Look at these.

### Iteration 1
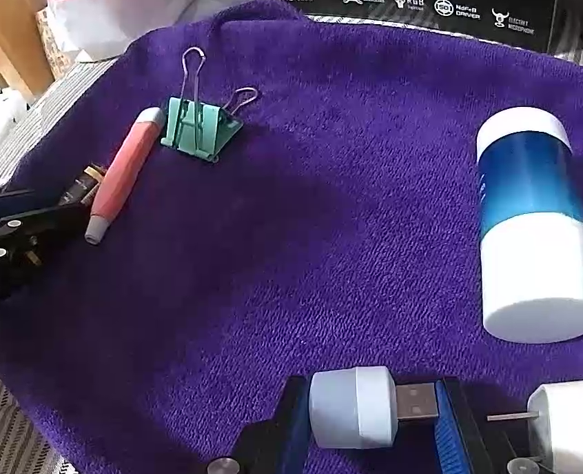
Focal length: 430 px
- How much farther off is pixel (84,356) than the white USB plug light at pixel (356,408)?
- 6.1 cm
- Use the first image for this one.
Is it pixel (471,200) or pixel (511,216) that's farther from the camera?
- Pixel (471,200)

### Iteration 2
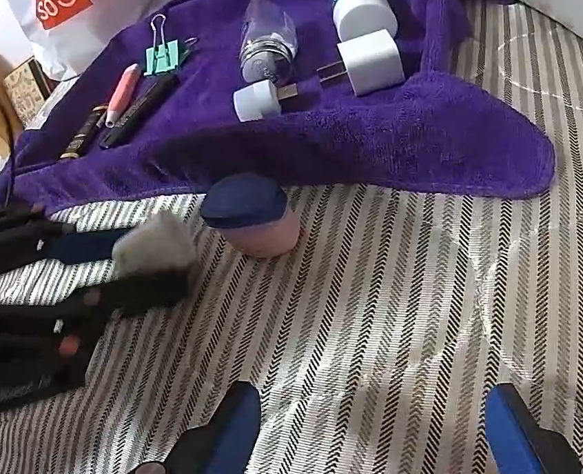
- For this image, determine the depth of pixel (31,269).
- 27.4 cm
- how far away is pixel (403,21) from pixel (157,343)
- 24.3 cm
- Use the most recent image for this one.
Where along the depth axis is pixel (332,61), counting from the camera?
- 25.0 cm
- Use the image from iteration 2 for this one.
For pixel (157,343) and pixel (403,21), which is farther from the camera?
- Pixel (403,21)
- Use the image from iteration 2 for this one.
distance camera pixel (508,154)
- 14.8 cm
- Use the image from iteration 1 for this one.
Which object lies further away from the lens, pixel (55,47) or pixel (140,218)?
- Pixel (55,47)
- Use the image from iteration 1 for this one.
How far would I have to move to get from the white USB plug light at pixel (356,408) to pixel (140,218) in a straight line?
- 14.2 cm
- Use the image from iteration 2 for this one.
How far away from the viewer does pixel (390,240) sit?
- 16.8 cm
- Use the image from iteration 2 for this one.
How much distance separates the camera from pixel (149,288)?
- 18.2 cm
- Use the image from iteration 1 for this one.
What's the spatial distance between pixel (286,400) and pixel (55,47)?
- 81.5 cm
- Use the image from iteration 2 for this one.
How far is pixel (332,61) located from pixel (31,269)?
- 25.4 cm
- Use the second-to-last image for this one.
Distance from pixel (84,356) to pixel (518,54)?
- 22.3 cm
